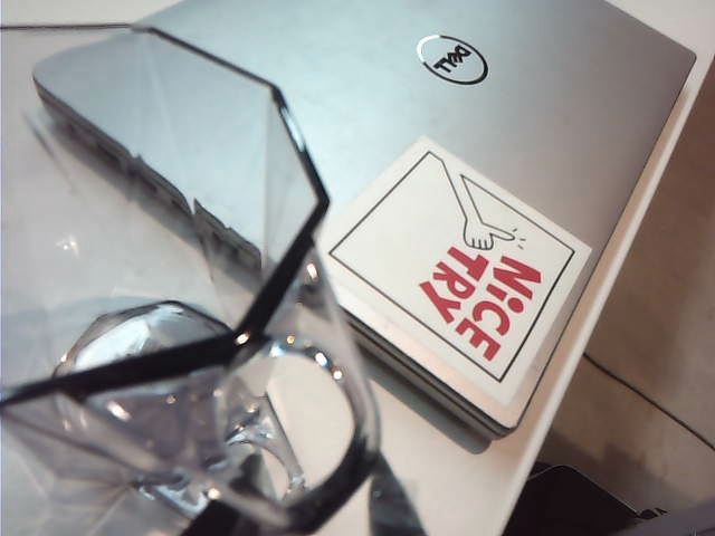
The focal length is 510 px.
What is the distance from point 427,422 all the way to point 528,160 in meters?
0.136

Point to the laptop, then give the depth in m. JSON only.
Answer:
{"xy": [470, 144], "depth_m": 0.239}

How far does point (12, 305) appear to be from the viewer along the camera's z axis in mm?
169

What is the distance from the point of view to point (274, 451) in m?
0.161

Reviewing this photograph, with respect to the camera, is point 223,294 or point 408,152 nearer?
point 223,294

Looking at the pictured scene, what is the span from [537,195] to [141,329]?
17.3 cm

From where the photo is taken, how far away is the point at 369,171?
215 mm

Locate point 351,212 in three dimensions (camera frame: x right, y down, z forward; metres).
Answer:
(-0.006, -0.022, 0.200)

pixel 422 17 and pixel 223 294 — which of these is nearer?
pixel 223 294

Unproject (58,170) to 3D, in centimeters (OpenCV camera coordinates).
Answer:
(-12.1, -3.9, 19.9)

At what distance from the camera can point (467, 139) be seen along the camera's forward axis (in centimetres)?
24.0

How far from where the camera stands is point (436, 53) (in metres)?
0.273

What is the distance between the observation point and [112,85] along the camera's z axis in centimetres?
20.9

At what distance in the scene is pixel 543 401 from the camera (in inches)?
7.40

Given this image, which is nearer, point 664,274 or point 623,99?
point 623,99

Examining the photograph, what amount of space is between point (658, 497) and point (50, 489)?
125.1cm

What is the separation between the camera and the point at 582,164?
25.1 centimetres

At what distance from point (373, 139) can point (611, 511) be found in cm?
90.6

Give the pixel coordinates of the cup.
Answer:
(190, 367)
